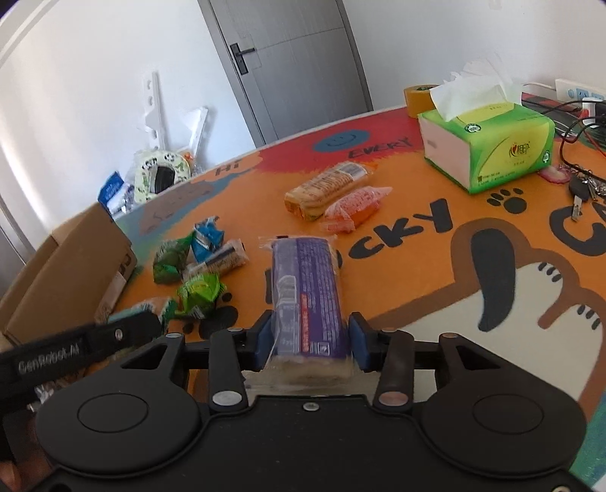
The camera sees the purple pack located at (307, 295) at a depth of 0.130 meters.
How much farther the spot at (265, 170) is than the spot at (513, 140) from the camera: 0.231 meters.
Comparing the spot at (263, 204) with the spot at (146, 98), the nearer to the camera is the spot at (263, 204).
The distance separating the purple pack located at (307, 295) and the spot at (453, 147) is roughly 0.202 meters.
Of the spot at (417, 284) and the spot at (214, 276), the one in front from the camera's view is the spot at (417, 284).
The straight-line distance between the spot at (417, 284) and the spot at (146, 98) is 2.024 meters.
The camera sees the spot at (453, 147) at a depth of 0.227 meters.
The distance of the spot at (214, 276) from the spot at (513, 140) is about 0.294 meters.
